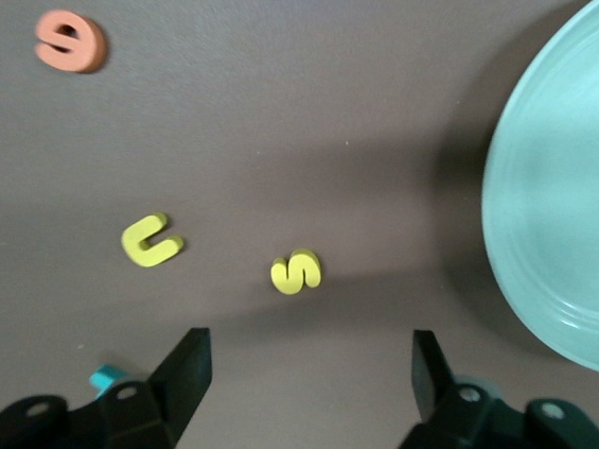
Input: Starting from the current fingertip position, how should the arm move in the gripper frame to reach the blue plate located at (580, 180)? Round it.
Output: The fingertips need to go 13 cm to the right, 6 cm up and 5 cm forward.
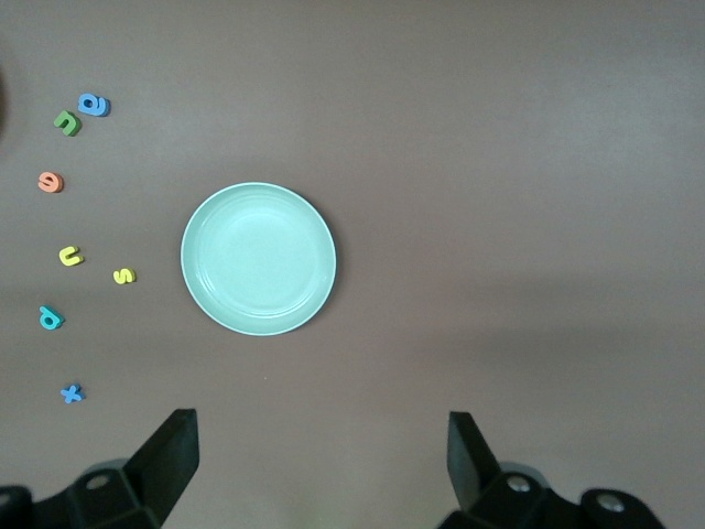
Input: Starting from the current fingertip position, how should the arm move in the gripper frame to reach the blue plate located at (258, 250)? Round it.
Output: The fingertips need to go 11 cm to the left, 3 cm up and 41 cm forward.
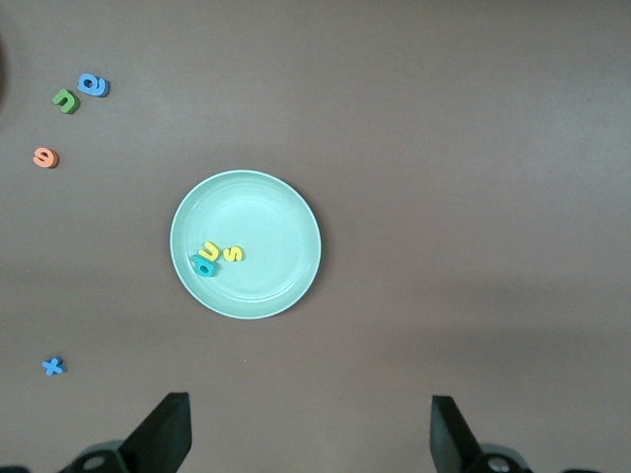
Input: Starting from the current fingertip position, how should the arm move in the gripper frame to reach the blue plate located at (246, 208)? Round it.
Output: The fingertips need to go 11 cm to the left, 8 cm up and 40 cm forward.
